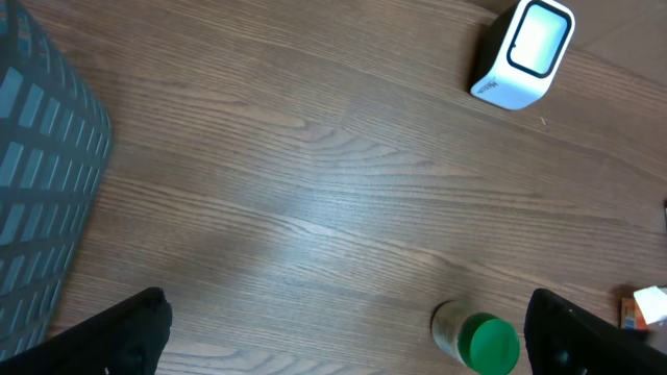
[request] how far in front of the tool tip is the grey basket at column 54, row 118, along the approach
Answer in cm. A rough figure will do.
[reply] 15 centimetres
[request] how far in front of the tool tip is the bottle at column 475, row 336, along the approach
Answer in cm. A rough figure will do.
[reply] 19 centimetres
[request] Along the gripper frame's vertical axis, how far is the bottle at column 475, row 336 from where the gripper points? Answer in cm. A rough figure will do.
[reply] Down 24 centimetres
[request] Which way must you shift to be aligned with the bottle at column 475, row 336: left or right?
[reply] Right
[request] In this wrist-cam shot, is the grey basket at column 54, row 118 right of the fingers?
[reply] Nope
